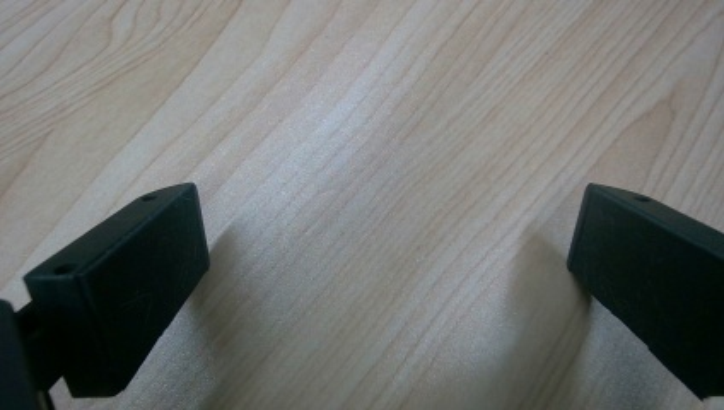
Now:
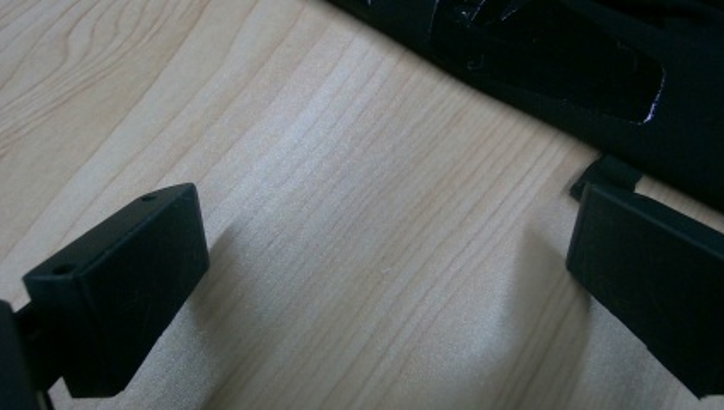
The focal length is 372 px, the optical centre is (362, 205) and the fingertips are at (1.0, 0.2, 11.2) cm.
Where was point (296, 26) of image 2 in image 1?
[334, 17]
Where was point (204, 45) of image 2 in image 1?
[243, 33]
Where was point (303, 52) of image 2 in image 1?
[340, 43]
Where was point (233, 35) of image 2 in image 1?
[272, 24]
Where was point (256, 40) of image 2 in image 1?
[295, 29]
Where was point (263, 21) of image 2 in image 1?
[302, 11]
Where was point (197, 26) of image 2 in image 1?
[237, 14]
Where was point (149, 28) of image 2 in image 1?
[190, 14]
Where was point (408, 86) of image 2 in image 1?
[445, 80]
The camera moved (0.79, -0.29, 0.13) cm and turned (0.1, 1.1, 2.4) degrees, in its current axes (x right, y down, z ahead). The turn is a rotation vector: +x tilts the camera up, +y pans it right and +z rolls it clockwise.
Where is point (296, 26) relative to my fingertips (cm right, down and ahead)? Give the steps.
In image 1: (334, 17)
Lens distortion: small
With the camera's turn undone = (334, 17) rotated by (-0.1, -1.1, -2.4) degrees = (319, 19)
Disparity in x = 319 - 296 = 23 px
Pixels from centre = 319 - 362 = -43 px
Depth = (focal length × move right - pixels from centre × move ahead) / disparity = (372 × 0.79 - (-43) × 0.13) / 23 = (293.88 - (-5.59)) / 23 = 299.47 / 23 = 13.0 cm
Right of the camera = (x - centre x) × depth / focal length = (296 - 362) × 13.0 / 372 = -2.3 cm
Down from the camera = (y - centre y) × depth / focal length = (26 - 205) × 13.0 / 372 = -6.3 cm
Offset = (right, down, depth) - fingertips = (-2.3, -6.3, 13.0) - (1.0, 0.2, 11.2) = (-3.3, -6.5, 1.8) cm
Would the fingertips close on that exact spot? no
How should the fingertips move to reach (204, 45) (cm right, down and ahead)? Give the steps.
In image 1: (243, 33)
Lens distortion: small
With the camera's turn undone = (243, 33) rotated by (-0.1, -1.1, -2.4) degrees = (228, 38)
Disparity in x = 228 - 204 = 24 px
Pixels from centre = 228 - 362 = -134 px
Depth = (focal length × move right - pixels from centre × move ahead) / disparity = (372 × 0.79 - (-134) × 0.13) / 24 = (293.88 - (-17.42)) / 24 = 311.3 / 24 = 13.0 cm
Right of the camera = (x - centre x) × depth / focal length = (204 - 362) × 13.0 / 372 = -5.5 cm
Down from the camera = (y - centre y) × depth / focal length = (45 - 205) × 13.0 / 372 = -5.6 cm
Offset = (right, down, depth) - fingertips = (-5.5, -5.6, 13.0) - (1.0, 0.2, 11.2) = (-6.5, -5.8, 1.8) cm
Would the fingertips close on that exact spot? no
